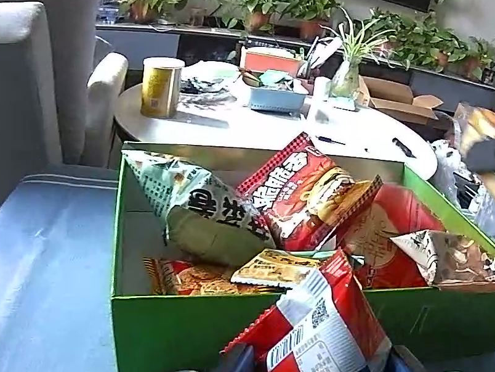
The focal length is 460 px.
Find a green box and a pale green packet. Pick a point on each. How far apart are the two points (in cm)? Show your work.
Green box: pixel (160, 334), depth ≈ 22.9 cm
Pale green packet: pixel (215, 225), depth ≈ 28.8 cm
Gap across the image ≈ 6.2 cm
Depth gap = 28.8 − 22.9 = 5.9 cm
Distance = √(gap across the image² + depth gap²) = √(6.2² + 5.9²) = 8.6 cm
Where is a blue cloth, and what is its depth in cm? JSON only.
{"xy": [24, 319], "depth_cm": 26.0}
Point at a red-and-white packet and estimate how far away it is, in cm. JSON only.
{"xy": [321, 345], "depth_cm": 13.0}
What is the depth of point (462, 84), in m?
2.68
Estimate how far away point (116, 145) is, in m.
0.86
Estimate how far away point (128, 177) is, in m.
0.35
